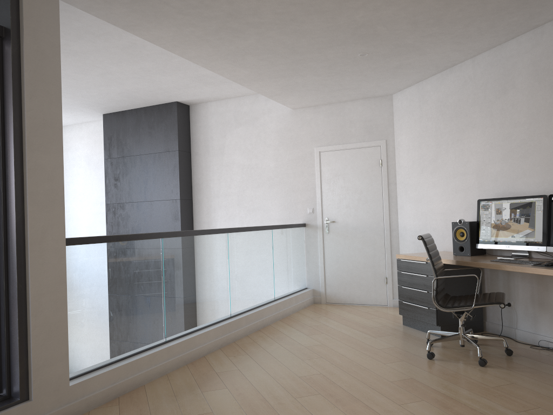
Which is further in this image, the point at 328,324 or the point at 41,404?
the point at 328,324

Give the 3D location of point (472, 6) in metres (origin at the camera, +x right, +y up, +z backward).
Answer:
(1.47, 1.50, -3.57)

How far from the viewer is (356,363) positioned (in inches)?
150

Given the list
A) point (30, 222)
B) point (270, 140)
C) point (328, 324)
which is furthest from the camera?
point (270, 140)

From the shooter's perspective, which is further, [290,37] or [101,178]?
[101,178]

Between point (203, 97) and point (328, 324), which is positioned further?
point (203, 97)

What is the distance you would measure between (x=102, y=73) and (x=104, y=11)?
2.48 metres

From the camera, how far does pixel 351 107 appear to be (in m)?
6.35

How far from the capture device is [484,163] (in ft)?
15.3

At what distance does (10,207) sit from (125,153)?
200 inches

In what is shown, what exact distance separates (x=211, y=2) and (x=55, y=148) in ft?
4.80

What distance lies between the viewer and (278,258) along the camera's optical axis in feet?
19.2

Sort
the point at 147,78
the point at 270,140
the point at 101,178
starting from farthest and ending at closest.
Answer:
the point at 101,178 → the point at 270,140 → the point at 147,78

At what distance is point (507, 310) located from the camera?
175 inches

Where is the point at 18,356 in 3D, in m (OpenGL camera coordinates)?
(-1.44, -0.83, -2.67)

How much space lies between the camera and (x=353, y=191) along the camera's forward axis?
20.7ft

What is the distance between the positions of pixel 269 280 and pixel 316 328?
0.86m

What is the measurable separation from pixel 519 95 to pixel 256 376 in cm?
329

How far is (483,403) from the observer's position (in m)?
2.92

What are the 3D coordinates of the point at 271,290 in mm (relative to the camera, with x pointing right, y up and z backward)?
(-60, -975, -5635)

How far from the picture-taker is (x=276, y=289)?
227 inches

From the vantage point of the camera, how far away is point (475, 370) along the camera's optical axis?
3516 mm

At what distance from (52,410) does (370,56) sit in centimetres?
390
